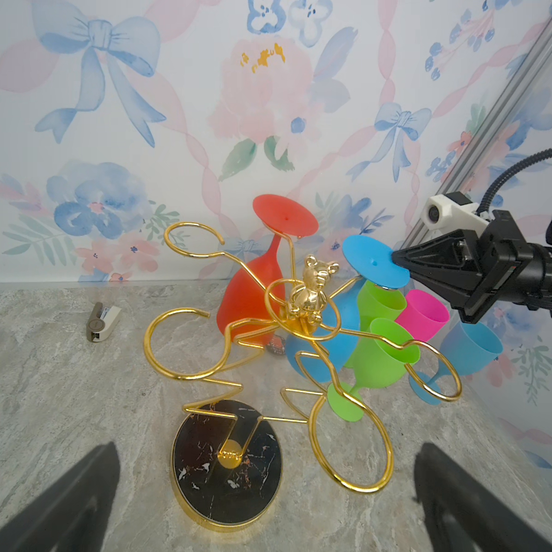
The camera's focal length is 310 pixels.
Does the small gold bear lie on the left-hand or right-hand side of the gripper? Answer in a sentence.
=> In the photo, the small gold bear is found to the right of the gripper.
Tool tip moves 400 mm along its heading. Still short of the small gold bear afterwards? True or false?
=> false
